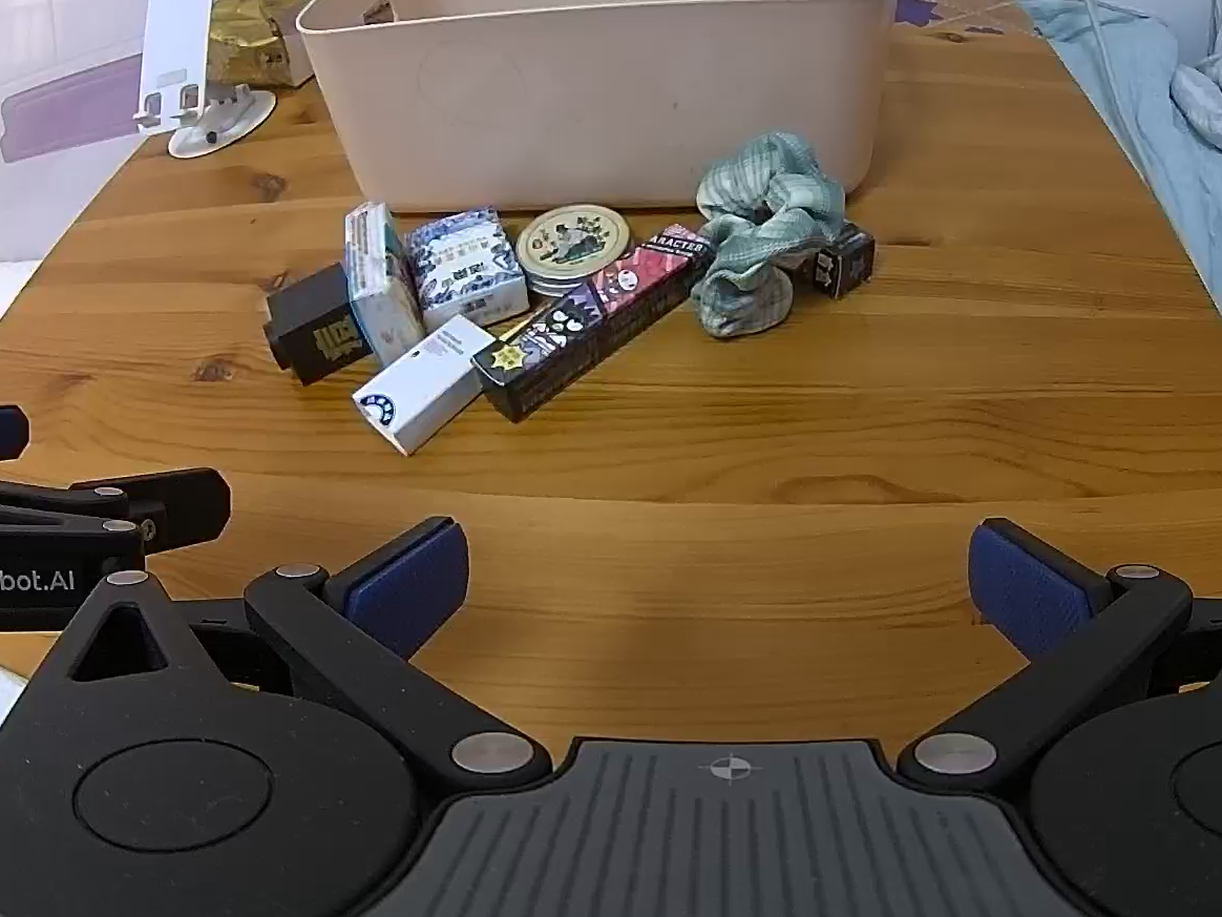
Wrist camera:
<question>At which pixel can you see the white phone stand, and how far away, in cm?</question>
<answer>(186, 79), 44 cm</answer>
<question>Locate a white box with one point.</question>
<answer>(419, 386)</answer>
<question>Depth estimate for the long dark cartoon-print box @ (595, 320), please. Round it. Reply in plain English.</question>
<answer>The camera sees the long dark cartoon-print box @ (595, 320) at a depth of 31 cm.</answer>
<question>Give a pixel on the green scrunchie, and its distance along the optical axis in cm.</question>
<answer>(763, 236), 30 cm</answer>
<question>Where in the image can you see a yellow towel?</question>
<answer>I can't see the yellow towel here.</answer>
